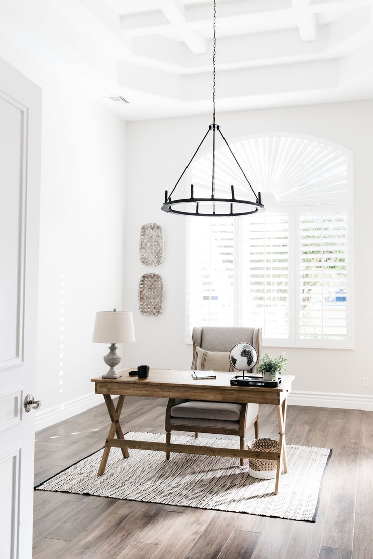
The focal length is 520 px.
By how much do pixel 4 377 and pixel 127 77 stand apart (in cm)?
453

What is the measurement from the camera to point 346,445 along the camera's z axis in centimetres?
441

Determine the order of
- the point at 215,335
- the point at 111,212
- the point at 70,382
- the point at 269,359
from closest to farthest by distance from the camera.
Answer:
the point at 269,359, the point at 215,335, the point at 70,382, the point at 111,212

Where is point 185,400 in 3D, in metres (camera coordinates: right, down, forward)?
(-0.01, 0.94, 4.04)

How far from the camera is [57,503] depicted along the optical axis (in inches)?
125

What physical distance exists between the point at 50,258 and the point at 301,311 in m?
2.88

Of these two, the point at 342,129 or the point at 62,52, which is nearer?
the point at 62,52

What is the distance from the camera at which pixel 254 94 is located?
5.77m

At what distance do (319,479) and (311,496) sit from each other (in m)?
0.33

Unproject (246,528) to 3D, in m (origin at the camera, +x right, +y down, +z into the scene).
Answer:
(0.32, 1.36, 2.84)

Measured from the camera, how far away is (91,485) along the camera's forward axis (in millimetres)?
3434

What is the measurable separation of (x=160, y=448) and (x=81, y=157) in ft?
11.1

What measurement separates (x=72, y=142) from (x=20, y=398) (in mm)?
4030

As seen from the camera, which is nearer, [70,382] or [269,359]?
[269,359]

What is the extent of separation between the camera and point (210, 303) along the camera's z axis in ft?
20.9

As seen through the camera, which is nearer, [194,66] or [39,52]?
[39,52]

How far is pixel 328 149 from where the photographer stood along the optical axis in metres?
6.04

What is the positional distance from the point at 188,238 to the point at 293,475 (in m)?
3.48

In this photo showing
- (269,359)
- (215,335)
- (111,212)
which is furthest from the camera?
(111,212)

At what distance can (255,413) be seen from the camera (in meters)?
4.10

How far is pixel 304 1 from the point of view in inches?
172

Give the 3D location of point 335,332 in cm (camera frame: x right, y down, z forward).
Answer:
(168, 60, 589)

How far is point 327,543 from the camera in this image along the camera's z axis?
8.77ft
